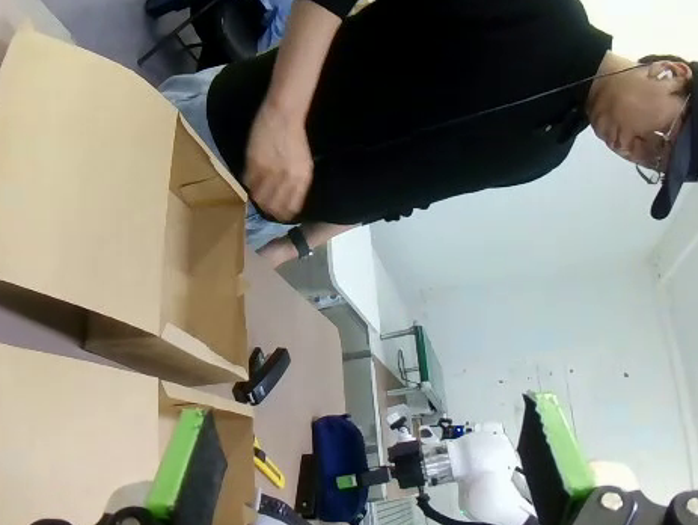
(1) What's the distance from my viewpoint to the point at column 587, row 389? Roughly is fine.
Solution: The estimated depth of the point at column 587, row 389 from the camera is 3.58 meters.
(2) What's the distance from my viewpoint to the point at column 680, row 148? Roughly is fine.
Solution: The estimated depth of the point at column 680, row 148 from the camera is 0.63 meters.
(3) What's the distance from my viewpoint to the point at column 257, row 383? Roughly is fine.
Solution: The estimated depth of the point at column 257, row 383 from the camera is 0.76 meters.
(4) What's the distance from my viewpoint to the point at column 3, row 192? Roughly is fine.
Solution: The estimated depth of the point at column 3, row 192 from the camera is 0.34 meters.
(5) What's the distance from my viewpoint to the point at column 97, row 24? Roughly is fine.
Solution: The estimated depth of the point at column 97, row 24 from the camera is 1.70 meters.
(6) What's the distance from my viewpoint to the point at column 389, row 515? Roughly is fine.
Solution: The estimated depth of the point at column 389, row 515 from the camera is 2.22 meters.
